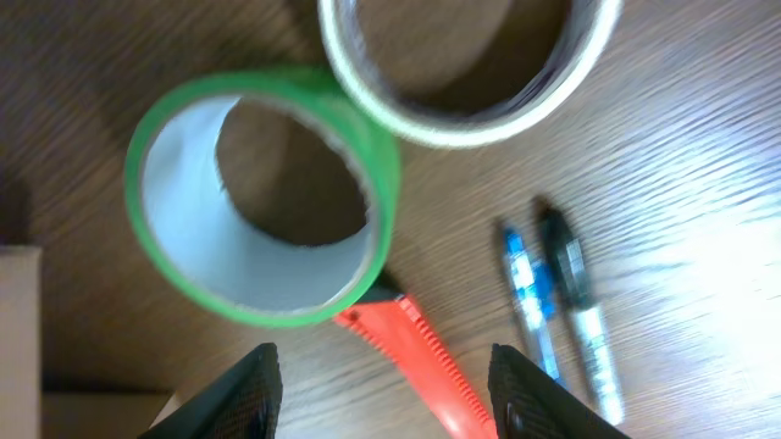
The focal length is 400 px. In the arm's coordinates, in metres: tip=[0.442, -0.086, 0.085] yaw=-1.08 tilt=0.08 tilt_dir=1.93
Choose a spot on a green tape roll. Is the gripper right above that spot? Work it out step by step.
Green tape roll: at (264, 281)
Going straight down, the gripper lands at: (403, 212)
Gap right in the picture ≈ -0.055 m
Gap up in the picture ≈ -0.020 m
Picture right, in the arm's axes = (cos(yaw), sin(yaw)) = (cos(-1.08), sin(-1.08)) = (0.471, -0.882)
Picture up, in the arm's axes = (-sin(yaw), cos(yaw)) = (0.882, 0.471)
Move = gap right · picture right + gap up · picture up = -0.055 · (0.471, -0.882) + (-0.020) · (0.882, 0.471) = (-0.044, 0.039) m
New position = tip + move = (0.442, -0.086) + (-0.044, 0.039) = (0.398, -0.047) m
Length of the move = √((-0.044)² + 0.039²) = 0.059 m
Lined up (within 0.02 m)? 0.059 ≥ 0.02, so no
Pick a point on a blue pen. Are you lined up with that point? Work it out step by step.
Blue pen: at (527, 303)
Going straight down, the gripper lands at: (403, 212)
Gap right in the picture ≈ 0.060 m
Gap up in the picture ≈ -0.041 m
Picture right, in the arm's axes = (cos(yaw), sin(yaw)) = (cos(-1.08), sin(-1.08)) = (0.471, -0.882)
Picture up, in the arm's axes = (-sin(yaw), cos(yaw)) = (0.882, 0.471)
Move = gap right · picture right + gap up · picture up = 0.060 · (0.471, -0.882) + (-0.041) · (0.882, 0.471) = (-0.008, -0.072) m
New position = tip + move = (0.442, -0.086) + (-0.008, -0.072) = (0.434, -0.158) m
Length of the move = √((-0.008)² + (-0.072)²) = 0.072 m
Lined up (within 0.02 m)? 0.072 ≥ 0.02, so no
